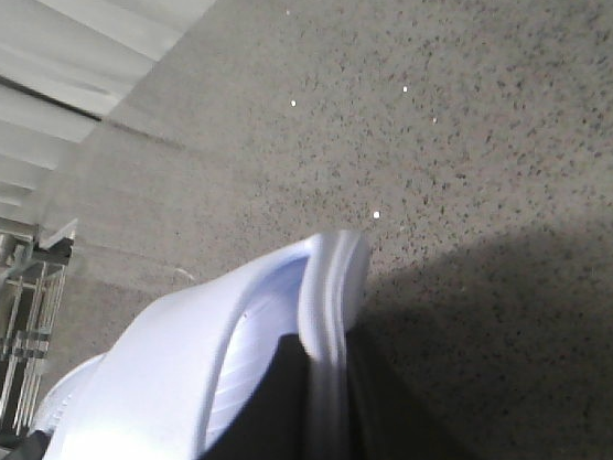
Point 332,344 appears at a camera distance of 10.5 cm.
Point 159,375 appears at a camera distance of 16.8 cm.
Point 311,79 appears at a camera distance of 41.1 cm.
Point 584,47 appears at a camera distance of 23.3 cm.
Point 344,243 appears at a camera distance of 12.5 cm.
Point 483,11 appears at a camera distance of 28.8 cm.
